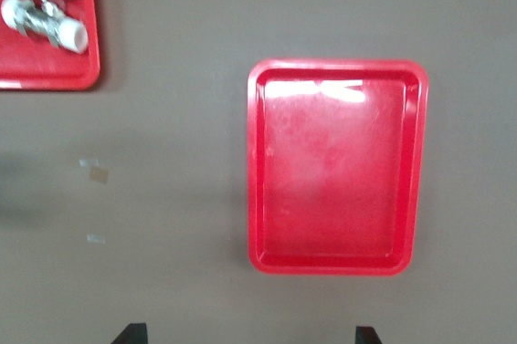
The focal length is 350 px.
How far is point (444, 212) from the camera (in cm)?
57.7
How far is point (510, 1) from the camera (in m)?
0.51
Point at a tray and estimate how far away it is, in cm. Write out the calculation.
Position in the image: (335, 126)
Edges: (335, 273), (338, 60)
Size in pixels = sqrt((338 - 335)^2 + (273 - 60)^2) = 213 px
Actual size: about 32.7 cm
Distance from the camera = focal length * actual size / size in pixels = 350 * 32.7 / 213 = 53.7 cm
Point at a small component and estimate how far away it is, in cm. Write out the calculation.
Position in the image: (66, 32)
Edges: (41, 35), (52, 2)
Size in pixels = sqrt((52 - 41)^2 + (35 - 2)^2) = 35 px
Actual size: about 4.9 cm
Distance from the camera = focal length * actual size / size in pixels = 350 * 4.9 / 35 = 49.0 cm
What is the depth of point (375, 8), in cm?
51.4
